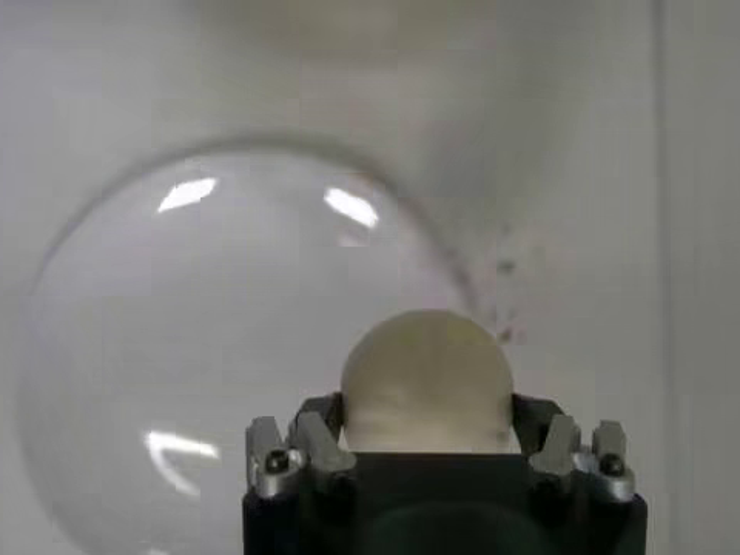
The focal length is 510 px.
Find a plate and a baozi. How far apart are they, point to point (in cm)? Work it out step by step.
Plate: pixel (181, 386), depth: about 36.8 cm
Baozi: pixel (424, 381), depth: about 21.1 cm
Difference across the image: about 17.5 cm
Depth difference = 36.8 - 21.1 = 15.7 cm
Distance = sqrt(difference across the image^2 + depth difference^2) = sqrt(17.5^2 + 15.7^2) = 23.5 cm
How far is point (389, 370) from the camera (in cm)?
21.3
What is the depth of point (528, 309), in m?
0.423
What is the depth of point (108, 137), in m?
0.369
